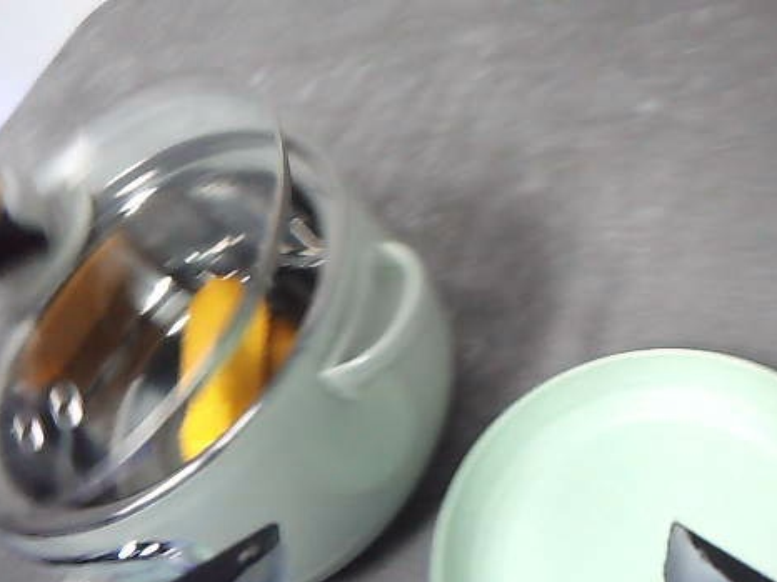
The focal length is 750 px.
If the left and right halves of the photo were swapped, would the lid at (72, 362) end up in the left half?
no

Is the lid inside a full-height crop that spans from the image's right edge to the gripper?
no

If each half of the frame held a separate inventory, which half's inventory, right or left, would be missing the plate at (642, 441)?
left

